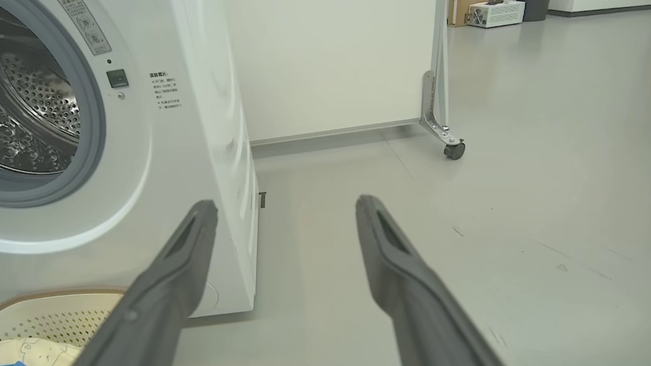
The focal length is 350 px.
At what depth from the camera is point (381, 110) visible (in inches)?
44.71

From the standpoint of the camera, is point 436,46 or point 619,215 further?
point 436,46

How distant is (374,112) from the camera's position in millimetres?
1137

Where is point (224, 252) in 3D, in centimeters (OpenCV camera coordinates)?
(-15.6, 10.8, 54.3)

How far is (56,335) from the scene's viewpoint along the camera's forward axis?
0.566 metres

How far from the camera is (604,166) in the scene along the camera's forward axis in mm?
980

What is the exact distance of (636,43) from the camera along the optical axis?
1.924 meters

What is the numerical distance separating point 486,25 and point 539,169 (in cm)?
190.4

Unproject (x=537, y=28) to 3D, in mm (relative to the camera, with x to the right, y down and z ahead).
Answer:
(1401, -1031, 2407)

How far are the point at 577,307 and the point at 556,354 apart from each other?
10.8 centimetres

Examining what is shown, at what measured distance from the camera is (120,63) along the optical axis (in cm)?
38.8

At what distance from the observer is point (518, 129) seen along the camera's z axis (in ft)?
3.922

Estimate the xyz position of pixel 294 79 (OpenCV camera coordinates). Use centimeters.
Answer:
(-9.1, -30.7, 102.6)

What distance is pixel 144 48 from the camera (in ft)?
1.208

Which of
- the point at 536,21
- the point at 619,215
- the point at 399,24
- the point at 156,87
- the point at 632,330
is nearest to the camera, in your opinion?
the point at 156,87

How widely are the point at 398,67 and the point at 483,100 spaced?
1.753 feet

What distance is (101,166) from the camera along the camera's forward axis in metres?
0.458

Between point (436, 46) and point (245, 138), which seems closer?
point (245, 138)

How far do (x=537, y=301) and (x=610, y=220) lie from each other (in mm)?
314

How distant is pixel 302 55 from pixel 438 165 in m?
0.502

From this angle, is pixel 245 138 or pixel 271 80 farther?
pixel 271 80

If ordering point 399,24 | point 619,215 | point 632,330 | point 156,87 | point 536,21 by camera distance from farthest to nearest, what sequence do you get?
point 536,21 → point 399,24 → point 619,215 → point 632,330 → point 156,87

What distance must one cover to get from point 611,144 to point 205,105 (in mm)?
1155
